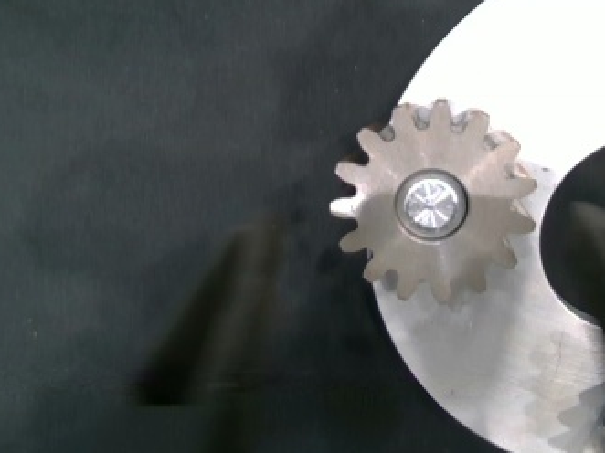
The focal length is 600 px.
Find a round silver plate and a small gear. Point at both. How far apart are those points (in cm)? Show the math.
Round silver plate: at (589, 55), depth ≈ 13.5 cm
Small gear: at (443, 183), depth ≈ 13.1 cm
Gap in the image plane ≈ 4.5 cm
Depth gap = 13.5 - 13.1 = 0.4 cm
Straight-line distance = sqrt(gap in the image plane^2 + depth gap^2) = sqrt(4.5^2 + 0.4^2) = 4.5 cm
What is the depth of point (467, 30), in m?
0.14
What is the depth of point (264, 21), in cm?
14.7
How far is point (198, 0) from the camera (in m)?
0.15
